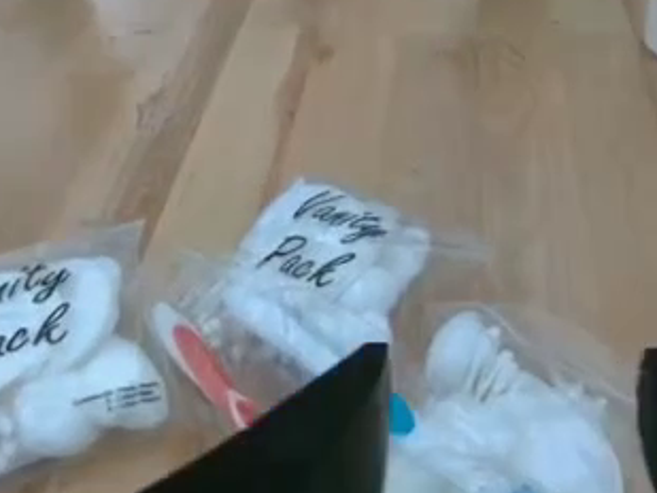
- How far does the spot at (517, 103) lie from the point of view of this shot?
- 34.9 cm.
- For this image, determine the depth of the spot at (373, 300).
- 24.4 cm.
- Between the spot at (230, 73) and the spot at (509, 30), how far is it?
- 16.3 cm.
